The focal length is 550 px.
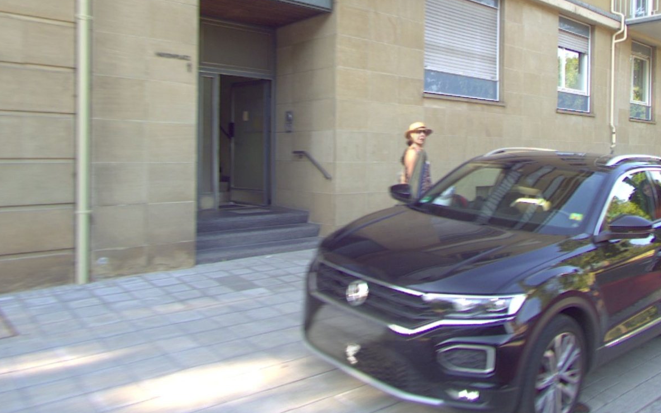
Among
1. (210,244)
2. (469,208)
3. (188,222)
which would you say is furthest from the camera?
(210,244)

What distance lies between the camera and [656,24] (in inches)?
537

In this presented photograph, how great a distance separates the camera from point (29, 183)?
221 inches

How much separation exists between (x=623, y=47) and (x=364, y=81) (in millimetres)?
9303

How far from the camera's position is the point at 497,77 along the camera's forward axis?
10720mm

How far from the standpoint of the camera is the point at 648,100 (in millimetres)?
15642

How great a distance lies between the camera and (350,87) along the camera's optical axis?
8148 millimetres

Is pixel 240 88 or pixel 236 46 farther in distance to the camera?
pixel 240 88

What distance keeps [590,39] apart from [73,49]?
1190cm

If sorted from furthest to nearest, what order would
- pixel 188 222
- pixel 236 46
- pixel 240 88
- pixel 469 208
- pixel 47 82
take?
pixel 240 88
pixel 236 46
pixel 188 222
pixel 47 82
pixel 469 208

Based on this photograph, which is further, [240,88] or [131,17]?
[240,88]

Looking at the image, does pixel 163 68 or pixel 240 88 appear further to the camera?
pixel 240 88

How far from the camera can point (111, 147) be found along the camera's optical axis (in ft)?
19.9

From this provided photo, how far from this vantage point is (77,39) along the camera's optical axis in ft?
18.9

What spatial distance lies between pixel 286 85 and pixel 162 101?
2938 mm

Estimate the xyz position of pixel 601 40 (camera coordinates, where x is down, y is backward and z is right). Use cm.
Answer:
(-395, -1318, 671)

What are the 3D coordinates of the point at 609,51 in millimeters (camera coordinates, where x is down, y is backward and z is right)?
(-3750, -13407, 7009)

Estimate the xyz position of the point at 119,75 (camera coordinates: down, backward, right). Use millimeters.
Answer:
(-1385, -6092, -2315)

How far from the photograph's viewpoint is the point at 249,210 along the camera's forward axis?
836 cm

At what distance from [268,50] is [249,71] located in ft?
1.67

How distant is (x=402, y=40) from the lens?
8.81m

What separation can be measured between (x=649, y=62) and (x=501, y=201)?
13.6 meters

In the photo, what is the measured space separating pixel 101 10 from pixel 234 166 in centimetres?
442
